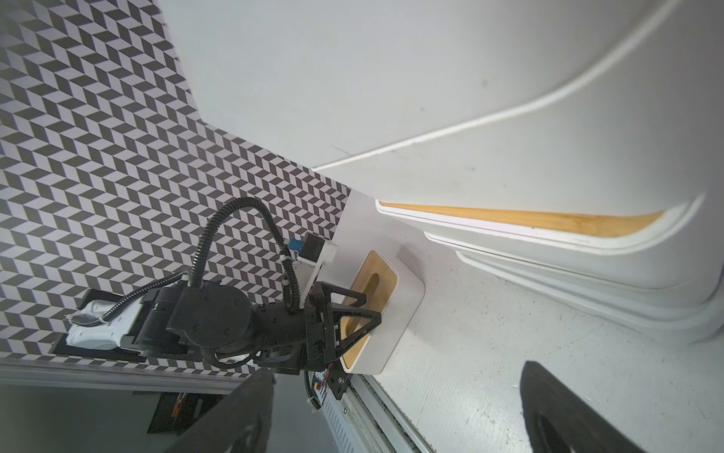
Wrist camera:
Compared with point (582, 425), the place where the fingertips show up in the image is higher.
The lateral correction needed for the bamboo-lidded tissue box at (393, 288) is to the right.
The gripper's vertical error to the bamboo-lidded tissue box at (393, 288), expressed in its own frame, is 15.4 centimeters down.
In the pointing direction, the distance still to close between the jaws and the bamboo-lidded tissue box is 24.9 centimeters.
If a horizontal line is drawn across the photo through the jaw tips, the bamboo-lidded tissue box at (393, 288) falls above it.
